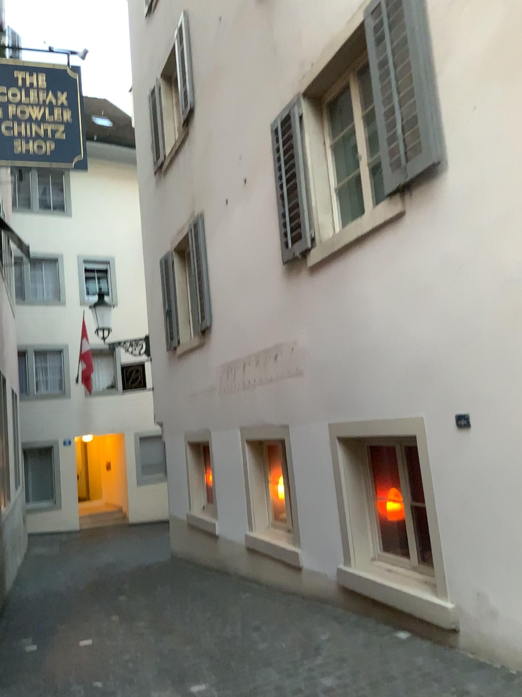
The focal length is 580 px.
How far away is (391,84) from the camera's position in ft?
12.6

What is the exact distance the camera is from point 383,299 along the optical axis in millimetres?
4145

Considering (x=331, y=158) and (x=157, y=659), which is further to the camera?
(x=331, y=158)

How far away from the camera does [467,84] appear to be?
3354 millimetres

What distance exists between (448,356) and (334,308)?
4.27 ft

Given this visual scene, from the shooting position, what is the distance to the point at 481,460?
3.35 m

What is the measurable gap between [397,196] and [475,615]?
267 centimetres

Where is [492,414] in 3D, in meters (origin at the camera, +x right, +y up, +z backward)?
(1.30, -0.41, -3.26)

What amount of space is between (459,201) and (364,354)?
1.37 m

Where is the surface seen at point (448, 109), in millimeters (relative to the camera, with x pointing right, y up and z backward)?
(1141, 1401, -3510)

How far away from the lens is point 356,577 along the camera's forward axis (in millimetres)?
4500

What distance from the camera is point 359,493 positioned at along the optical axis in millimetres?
4754

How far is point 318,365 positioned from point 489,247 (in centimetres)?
199

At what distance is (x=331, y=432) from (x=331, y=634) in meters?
1.50

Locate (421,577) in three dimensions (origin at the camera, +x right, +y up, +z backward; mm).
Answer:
(1113, -1625, -4000)

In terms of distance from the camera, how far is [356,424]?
14.9ft

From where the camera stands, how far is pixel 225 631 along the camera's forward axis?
180 inches

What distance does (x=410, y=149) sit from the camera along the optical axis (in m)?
3.74

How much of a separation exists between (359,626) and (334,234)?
2.99 meters
